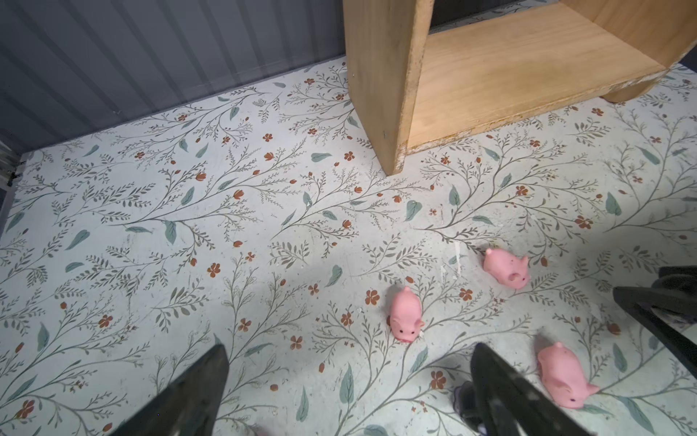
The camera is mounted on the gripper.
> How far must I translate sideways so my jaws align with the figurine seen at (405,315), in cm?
Right: 5.8 cm.
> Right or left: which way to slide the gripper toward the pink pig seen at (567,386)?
Right.
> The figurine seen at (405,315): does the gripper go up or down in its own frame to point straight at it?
Down.
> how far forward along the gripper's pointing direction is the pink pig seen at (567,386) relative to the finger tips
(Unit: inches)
2.5 in.
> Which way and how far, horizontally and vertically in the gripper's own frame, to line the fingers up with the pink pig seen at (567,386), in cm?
Right: 19.1 cm and down: 12.9 cm.
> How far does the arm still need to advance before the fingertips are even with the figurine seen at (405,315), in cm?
11.5 cm.
